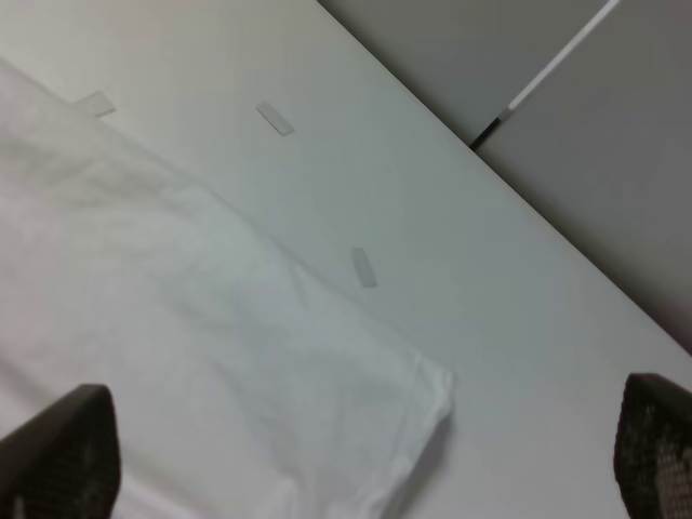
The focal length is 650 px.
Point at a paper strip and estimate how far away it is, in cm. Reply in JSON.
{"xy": [364, 267], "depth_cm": 46.6}
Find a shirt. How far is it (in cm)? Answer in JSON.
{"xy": [217, 325], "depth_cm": 40.5}
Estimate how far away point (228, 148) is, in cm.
46.3
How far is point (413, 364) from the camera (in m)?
0.447
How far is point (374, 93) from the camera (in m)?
0.541
